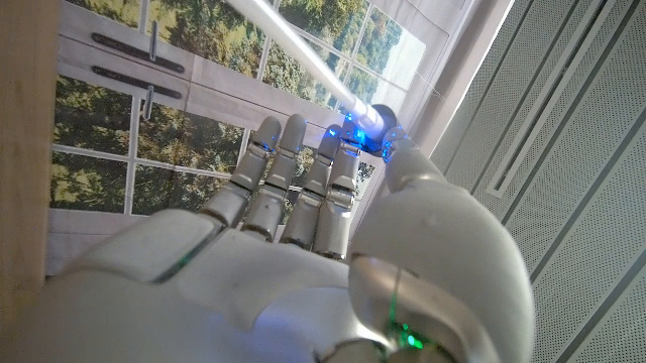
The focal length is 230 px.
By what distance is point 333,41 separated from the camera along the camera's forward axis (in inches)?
19.93

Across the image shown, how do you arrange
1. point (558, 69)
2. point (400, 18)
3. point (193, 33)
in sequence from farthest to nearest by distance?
point (558, 69) > point (400, 18) > point (193, 33)

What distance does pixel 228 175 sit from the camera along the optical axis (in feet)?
1.756

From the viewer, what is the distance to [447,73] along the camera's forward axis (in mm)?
652

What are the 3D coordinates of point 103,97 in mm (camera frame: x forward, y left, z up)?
(389, 386, 147)

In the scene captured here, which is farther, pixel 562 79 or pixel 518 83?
pixel 518 83

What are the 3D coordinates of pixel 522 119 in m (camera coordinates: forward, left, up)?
(1.074, -0.930, 0.309)

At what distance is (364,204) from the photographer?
0.759m

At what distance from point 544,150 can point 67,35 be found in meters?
1.509

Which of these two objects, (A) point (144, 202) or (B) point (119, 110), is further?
(A) point (144, 202)

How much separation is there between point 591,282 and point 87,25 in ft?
5.122

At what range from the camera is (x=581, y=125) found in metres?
0.913

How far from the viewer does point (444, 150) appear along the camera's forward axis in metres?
1.364

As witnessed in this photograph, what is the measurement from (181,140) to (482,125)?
137.6 cm

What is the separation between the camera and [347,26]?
50.5 centimetres

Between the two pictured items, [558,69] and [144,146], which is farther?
[558,69]

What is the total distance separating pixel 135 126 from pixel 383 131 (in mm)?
496

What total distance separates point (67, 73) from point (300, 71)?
1.278 ft

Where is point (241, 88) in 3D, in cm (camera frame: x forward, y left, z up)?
(47.2, 17.9, 19.7)

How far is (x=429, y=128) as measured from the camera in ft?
2.272

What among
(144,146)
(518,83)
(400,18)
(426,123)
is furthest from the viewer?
(518,83)

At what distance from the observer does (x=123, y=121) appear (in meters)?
0.414

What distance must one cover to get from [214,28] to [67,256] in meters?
0.519
